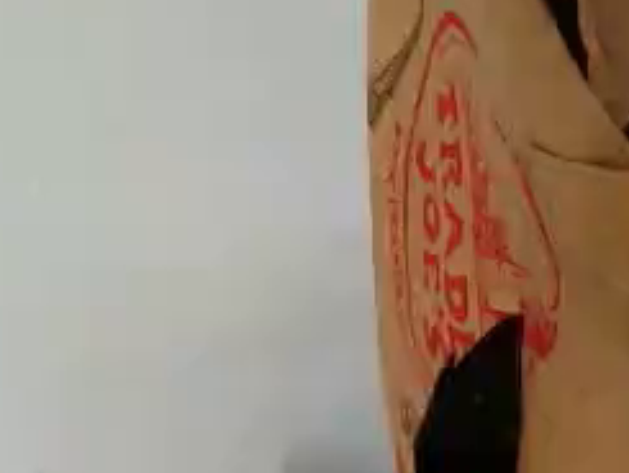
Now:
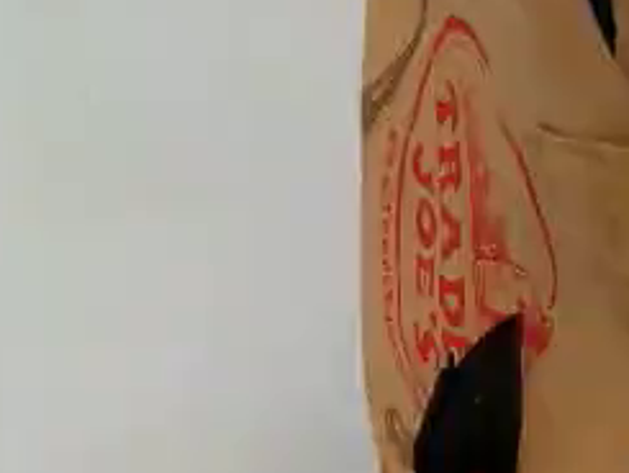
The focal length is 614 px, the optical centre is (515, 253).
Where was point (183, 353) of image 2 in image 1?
[139, 187]
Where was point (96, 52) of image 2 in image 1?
out of view
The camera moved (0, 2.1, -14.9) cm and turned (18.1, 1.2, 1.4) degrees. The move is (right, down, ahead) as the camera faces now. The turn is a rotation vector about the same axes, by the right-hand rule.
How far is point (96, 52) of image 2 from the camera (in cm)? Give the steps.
In image 1: out of view, so can't triangulate
Depth ≈ 94.5 cm
